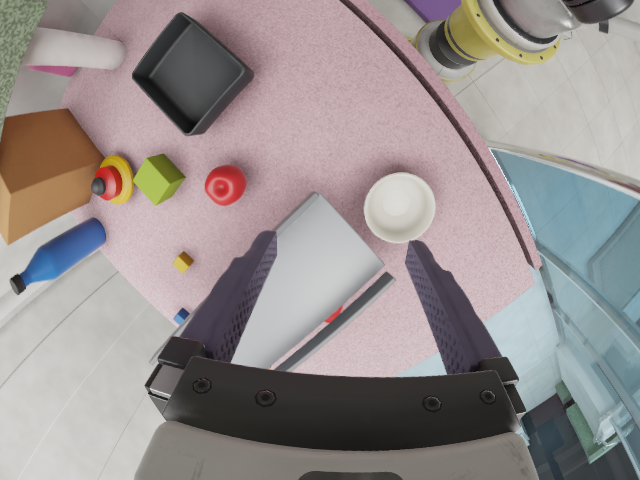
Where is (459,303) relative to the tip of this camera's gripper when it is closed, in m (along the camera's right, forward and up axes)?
(0.044, -0.067, -0.021)

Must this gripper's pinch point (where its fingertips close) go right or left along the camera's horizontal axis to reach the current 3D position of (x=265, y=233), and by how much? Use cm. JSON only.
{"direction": "left", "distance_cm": 4.6}

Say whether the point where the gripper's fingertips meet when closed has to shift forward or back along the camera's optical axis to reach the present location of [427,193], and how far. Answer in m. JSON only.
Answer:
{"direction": "forward", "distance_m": 0.183}

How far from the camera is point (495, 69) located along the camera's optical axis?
3.006 ft

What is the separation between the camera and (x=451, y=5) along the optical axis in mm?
811

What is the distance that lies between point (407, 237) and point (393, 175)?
0.093 metres

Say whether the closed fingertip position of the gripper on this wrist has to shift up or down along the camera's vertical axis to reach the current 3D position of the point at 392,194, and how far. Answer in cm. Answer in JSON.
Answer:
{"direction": "up", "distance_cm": 7.0}

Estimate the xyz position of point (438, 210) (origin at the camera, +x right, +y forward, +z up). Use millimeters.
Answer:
(182, 390, 45)

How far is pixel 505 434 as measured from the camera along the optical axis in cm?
3.9

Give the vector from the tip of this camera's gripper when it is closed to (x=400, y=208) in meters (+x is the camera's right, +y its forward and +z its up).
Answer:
(0.104, 0.220, 0.051)

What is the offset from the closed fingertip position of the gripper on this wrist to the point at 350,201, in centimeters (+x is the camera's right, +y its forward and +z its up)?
(3.1, 22.9, 6.1)

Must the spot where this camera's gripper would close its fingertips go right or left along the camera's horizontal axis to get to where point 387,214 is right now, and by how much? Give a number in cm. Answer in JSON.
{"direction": "right", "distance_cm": 8.5}

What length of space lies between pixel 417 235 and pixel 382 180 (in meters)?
0.095

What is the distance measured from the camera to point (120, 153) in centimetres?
38.5

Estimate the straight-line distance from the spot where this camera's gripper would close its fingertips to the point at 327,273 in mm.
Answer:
208

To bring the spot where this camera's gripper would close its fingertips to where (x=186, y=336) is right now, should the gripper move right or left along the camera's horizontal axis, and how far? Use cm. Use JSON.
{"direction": "left", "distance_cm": 5.8}

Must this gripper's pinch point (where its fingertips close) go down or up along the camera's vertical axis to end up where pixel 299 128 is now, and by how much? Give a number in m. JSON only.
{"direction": "up", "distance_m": 0.160}

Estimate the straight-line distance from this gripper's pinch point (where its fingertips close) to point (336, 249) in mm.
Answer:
198

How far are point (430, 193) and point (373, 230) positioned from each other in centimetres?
9.4

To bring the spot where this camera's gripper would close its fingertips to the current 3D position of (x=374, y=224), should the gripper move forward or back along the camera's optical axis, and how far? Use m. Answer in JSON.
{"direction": "forward", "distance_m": 0.211}
